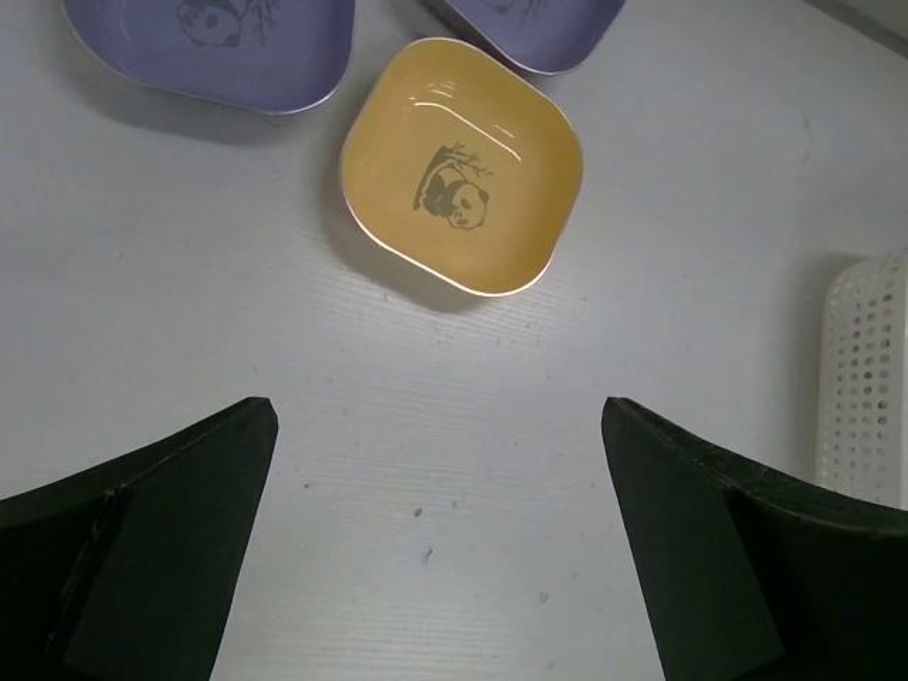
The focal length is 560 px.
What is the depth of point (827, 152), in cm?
49.5
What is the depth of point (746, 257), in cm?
45.1
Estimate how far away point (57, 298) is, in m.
0.281
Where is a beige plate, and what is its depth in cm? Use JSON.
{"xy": [461, 163], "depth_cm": 36.4}
